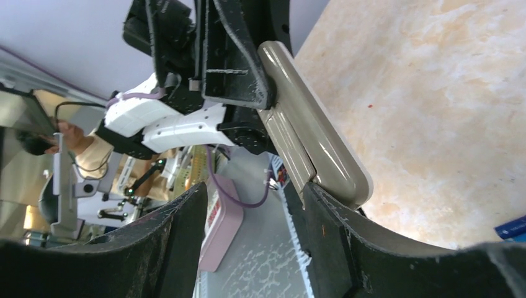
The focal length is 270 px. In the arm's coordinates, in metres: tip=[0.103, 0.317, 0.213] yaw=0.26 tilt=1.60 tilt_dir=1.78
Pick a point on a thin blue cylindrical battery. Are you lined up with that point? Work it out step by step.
Thin blue cylindrical battery: at (512, 229)
Where the gripper would land if it went straight down: (456, 259)
Gap right in the image ≈ 0.049 m
Gap up in the image ≈ 0.005 m
Image right, in the arm's axes = (cos(yaw), sin(yaw)) = (cos(0.26), sin(0.26)) = (0.966, 0.257)
Image up, in the arm's axes = (-sin(yaw), cos(yaw)) = (-0.257, 0.966)
Move = gap right · image right + gap up · image up = 0.049 · (0.966, 0.257) + 0.005 · (-0.257, 0.966) = (0.046, 0.017) m
New position = tip + move = (0.103, 0.317) + (0.046, 0.017) = (0.149, 0.334) m
Length of the move = √(0.046² + 0.017²) = 0.049 m
Lined up (within 0.02 m)? 0.049 ≥ 0.02, so no
